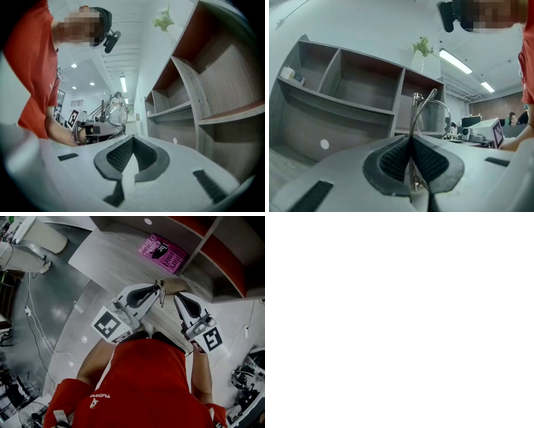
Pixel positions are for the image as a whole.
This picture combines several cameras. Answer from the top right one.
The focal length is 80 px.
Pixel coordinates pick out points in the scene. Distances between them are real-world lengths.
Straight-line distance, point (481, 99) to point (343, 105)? 523.8 centimetres
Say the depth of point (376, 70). 40.5 centimetres
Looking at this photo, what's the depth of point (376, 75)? 44.0 centimetres
